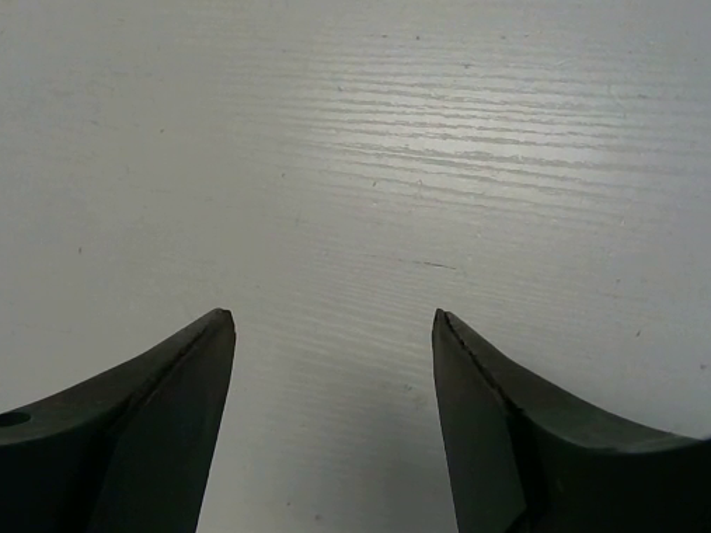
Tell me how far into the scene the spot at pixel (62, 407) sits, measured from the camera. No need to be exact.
3 inches
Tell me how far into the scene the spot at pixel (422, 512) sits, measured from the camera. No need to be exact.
9 inches
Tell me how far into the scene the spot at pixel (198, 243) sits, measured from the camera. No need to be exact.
10 inches
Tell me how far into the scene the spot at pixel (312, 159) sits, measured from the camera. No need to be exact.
9 inches
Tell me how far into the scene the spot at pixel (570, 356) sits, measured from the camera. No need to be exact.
8 inches
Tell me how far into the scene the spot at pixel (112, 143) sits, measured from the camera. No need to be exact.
10 inches
